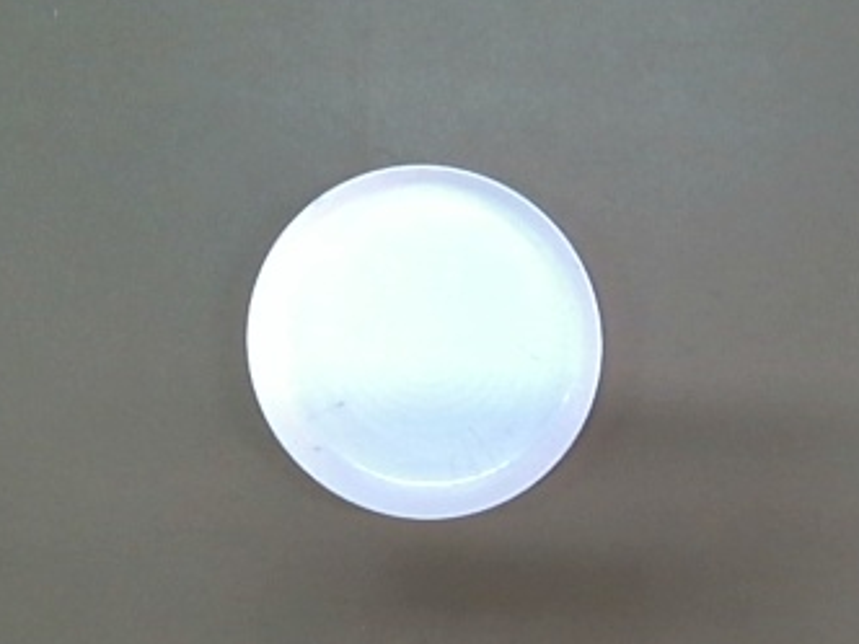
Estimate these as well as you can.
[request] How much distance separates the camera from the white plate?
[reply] 537 mm
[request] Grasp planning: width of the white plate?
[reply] 186 mm
